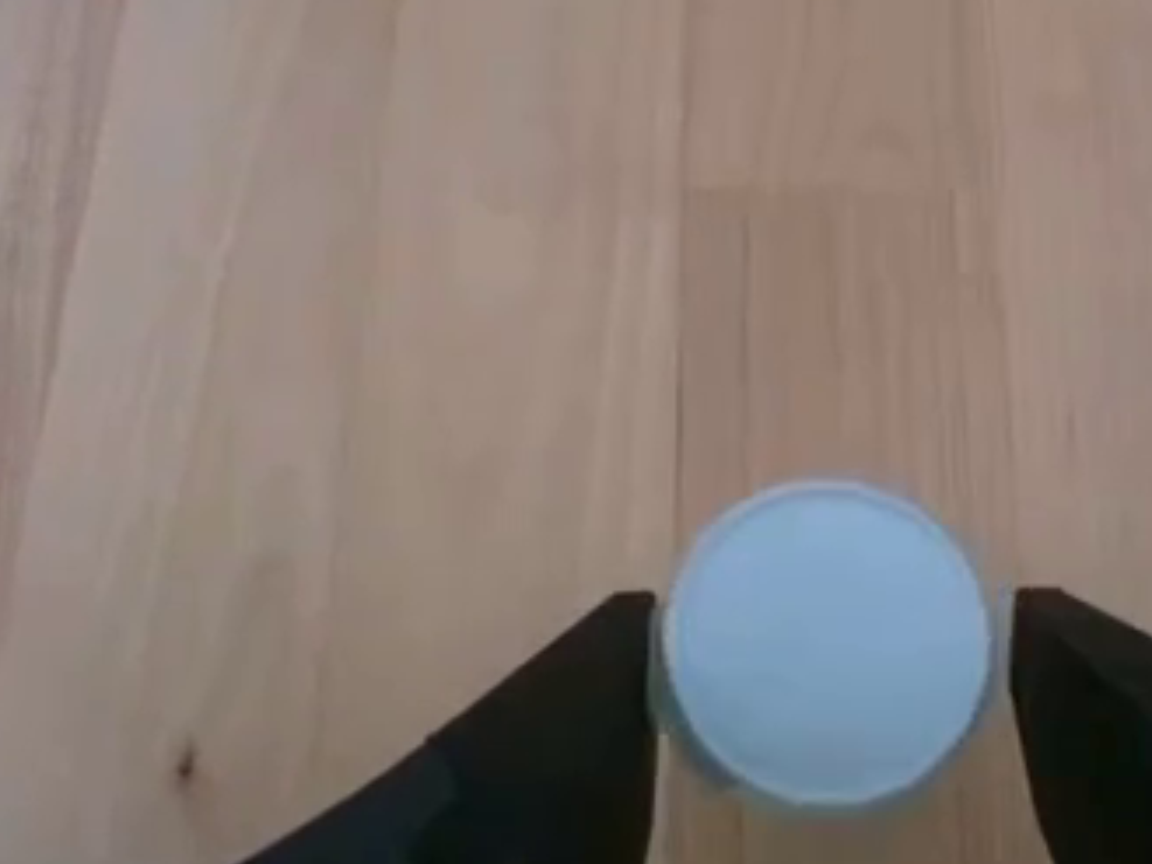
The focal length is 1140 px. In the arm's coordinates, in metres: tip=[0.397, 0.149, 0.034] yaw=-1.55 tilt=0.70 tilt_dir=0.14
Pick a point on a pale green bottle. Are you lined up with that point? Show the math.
Pale green bottle: pixel (824, 641)
Going straight down, the gripper lands at: (856, 648)
Offset right in the picture ≈ -0.002 m
Offset up in the picture ≈ -0.002 m
Picture right, in the arm's axes = (cos(yaw), sin(yaw)) = (cos(-1.55), sin(-1.55)) = (0.021, -1.000)
Picture up, in the arm's axes = (-sin(yaw), cos(yaw)) = (1.000, 0.021)
Move = offset right * picture right + offset up * picture up = -0.002 * (0.021, -1.000) + (-0.002) * (1.000, 0.021) = (-0.002, 0.002) m
Goal = tip + move = (0.397, 0.149) + (-0.002, 0.002) = (0.395, 0.151) m
Distance to move = sqrt((-0.002)^2 + 0.002^2) = 0.003 m
Lined up (within 0.02 m)? 0.003 < 0.02, so yes
